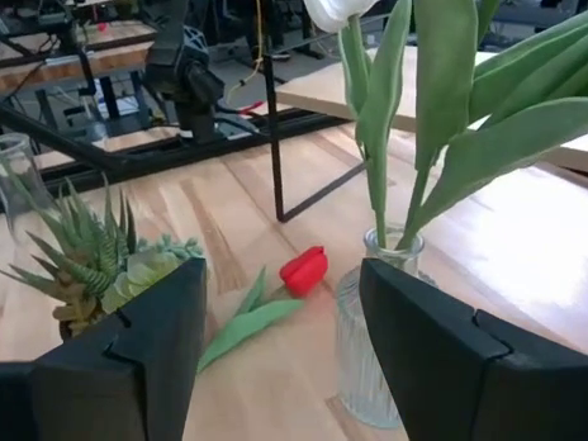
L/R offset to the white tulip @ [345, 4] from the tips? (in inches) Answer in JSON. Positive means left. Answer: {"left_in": -1.1}
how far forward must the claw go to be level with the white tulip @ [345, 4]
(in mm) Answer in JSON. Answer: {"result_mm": 98}
